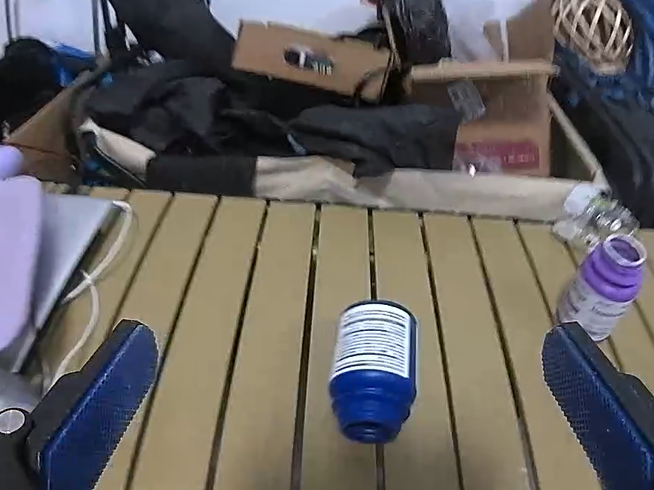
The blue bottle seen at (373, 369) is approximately 5.6 cm in width.
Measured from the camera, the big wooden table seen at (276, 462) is 27.9 cm away.
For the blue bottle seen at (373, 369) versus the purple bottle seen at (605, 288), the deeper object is the purple bottle.
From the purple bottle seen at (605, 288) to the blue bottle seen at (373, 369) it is 22.1 cm.
